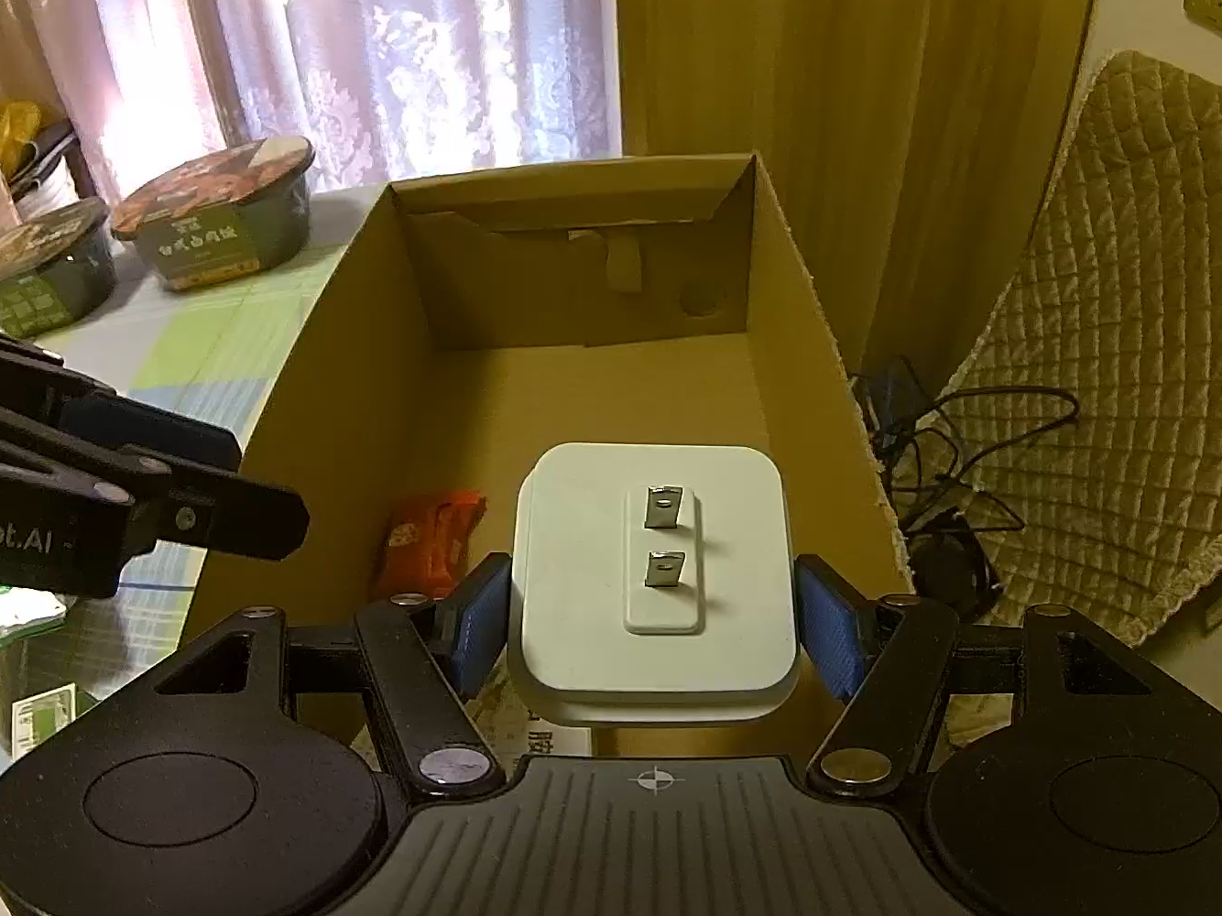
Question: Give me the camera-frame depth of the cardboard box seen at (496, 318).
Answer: It's about 42.1cm away.

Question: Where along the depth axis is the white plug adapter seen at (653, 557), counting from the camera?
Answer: The camera is 11.8cm from the white plug adapter seen at (653, 557).

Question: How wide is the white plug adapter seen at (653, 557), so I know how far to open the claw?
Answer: Looks like 5.1cm.

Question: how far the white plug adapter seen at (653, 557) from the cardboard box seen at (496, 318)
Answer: They're about 33.0cm apart.

